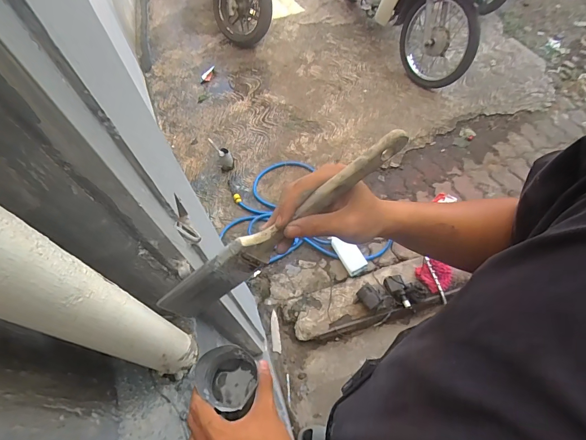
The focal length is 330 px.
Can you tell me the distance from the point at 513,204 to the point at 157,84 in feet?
8.264

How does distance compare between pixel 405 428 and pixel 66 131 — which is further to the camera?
pixel 405 428

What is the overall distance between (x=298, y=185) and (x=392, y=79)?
88.22 inches

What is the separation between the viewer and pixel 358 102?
7.279 ft

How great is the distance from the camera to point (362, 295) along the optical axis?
146.1 cm

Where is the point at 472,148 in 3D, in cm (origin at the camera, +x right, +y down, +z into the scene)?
(104.8, -41.9, 195.6)

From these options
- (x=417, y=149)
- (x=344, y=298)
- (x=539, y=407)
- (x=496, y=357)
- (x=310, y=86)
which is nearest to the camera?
(x=539, y=407)

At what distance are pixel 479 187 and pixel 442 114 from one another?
572 millimetres

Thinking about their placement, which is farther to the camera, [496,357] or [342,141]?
[342,141]

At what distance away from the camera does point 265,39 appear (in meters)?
2.529

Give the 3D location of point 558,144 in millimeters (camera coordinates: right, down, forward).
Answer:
(1528, -433, 1922)

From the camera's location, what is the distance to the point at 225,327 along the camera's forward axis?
35.91 inches

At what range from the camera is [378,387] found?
0.469 m

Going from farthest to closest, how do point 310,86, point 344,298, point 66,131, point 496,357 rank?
1. point 310,86
2. point 344,298
3. point 66,131
4. point 496,357

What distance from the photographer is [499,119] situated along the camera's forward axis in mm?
2069

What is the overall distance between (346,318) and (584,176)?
1.275m

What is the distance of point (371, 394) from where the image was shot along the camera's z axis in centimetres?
48.0

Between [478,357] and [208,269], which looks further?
[208,269]

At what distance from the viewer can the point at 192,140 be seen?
2.092 metres

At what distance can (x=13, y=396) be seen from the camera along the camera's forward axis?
38.1cm

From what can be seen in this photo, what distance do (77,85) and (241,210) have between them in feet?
4.990

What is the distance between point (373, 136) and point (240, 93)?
0.967m

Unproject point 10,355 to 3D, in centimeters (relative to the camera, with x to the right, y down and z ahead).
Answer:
(-33.6, 16.1, 39.8)
